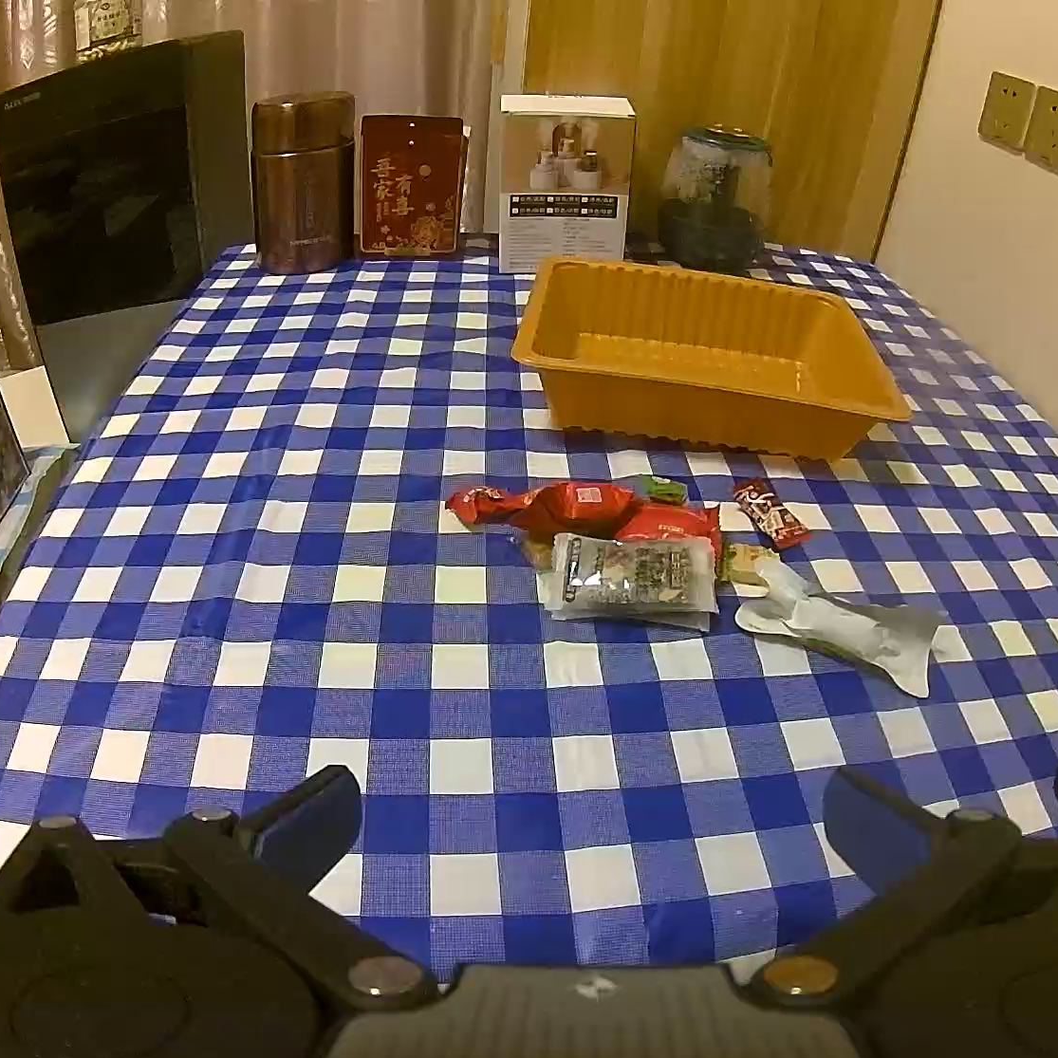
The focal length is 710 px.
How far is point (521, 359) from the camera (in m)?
0.423
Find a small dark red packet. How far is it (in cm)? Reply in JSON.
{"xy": [756, 498], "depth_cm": 42.9}
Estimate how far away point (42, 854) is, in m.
0.067
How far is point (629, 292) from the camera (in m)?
0.569
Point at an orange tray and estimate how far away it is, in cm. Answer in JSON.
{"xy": [778, 357], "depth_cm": 59.4}
